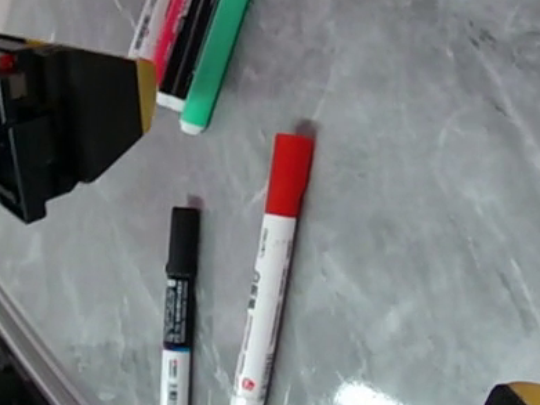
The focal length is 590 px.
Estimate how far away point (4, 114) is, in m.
0.210
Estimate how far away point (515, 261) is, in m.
0.194
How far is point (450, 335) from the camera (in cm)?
20.8
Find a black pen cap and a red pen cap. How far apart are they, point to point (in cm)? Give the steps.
Black pen cap: at (182, 239), depth ≈ 32.5 cm
Red pen cap: at (287, 176), depth ≈ 27.0 cm
Difference in the image plane ≈ 6.6 cm
Depth difference = 32.5 − 27.0 = 5.5 cm
Distance = √(difference in the image plane² + depth difference²) = √(6.6² + 5.5²) = 8.6 cm
